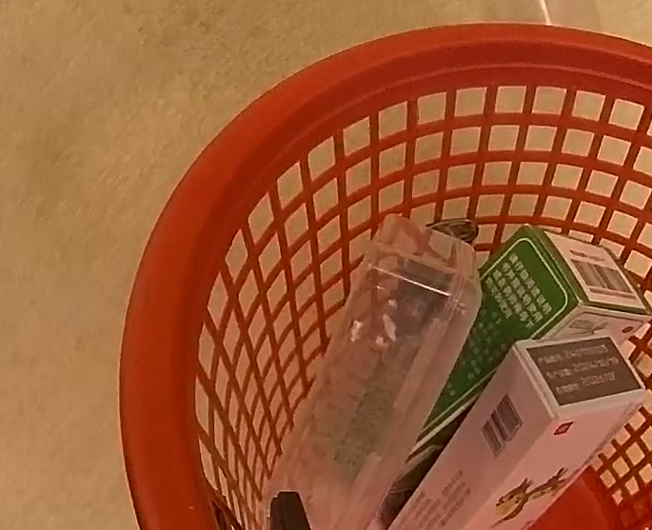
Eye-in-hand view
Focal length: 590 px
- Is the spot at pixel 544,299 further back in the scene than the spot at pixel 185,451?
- yes
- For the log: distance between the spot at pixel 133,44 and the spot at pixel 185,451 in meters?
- Around 0.194 m.
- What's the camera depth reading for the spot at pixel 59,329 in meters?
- Around 0.220 m.
